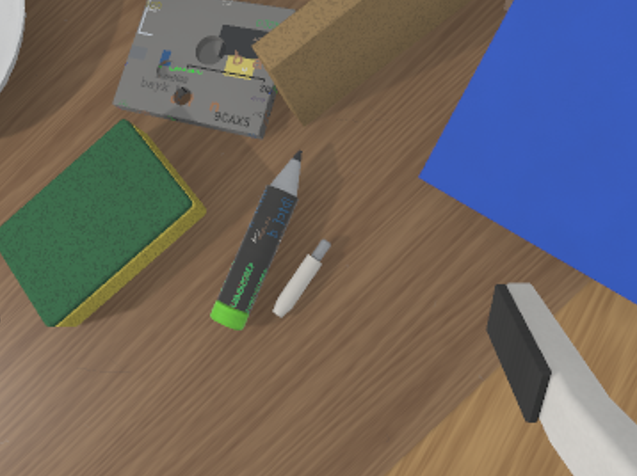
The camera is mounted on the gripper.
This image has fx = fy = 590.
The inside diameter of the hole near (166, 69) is 0.012 m.
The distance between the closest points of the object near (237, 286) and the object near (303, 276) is 0.010 m.
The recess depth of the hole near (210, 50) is 0.007 m.
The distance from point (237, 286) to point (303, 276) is 0.034 m.
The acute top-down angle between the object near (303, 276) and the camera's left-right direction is 55°.
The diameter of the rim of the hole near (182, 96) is 0.011 m.
